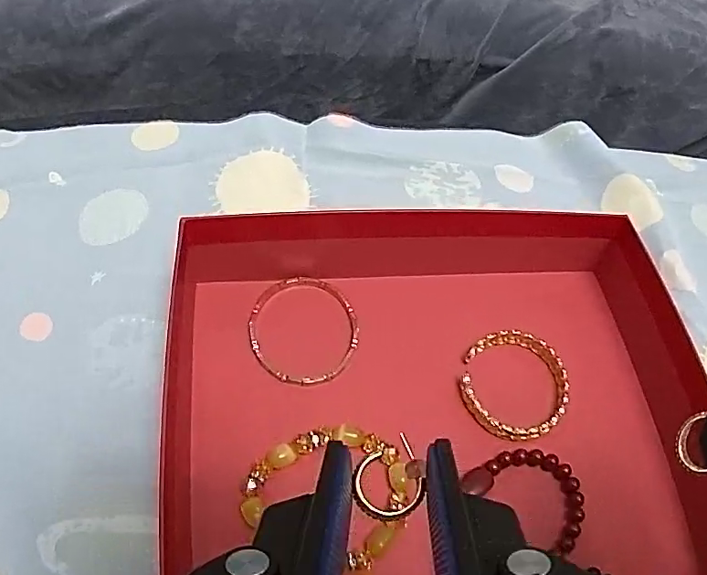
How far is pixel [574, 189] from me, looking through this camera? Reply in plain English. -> The range from the camera to pixel [574, 189] is 37.5 cm.
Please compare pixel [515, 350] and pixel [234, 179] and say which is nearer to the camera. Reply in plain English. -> Of pixel [515, 350] and pixel [234, 179], the camera is closer to pixel [515, 350].
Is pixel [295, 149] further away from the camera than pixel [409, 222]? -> yes
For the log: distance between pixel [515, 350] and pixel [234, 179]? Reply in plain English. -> Straight-line distance, pixel [515, 350] to pixel [234, 179]: 19.5 cm.
